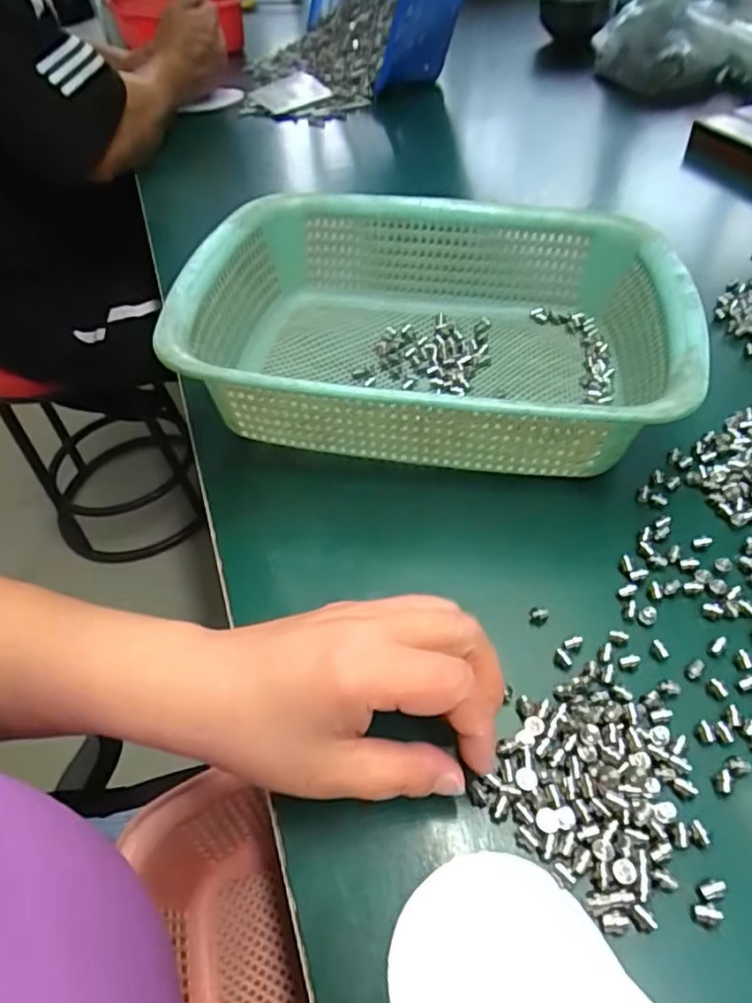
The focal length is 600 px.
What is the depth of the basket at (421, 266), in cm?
38.9
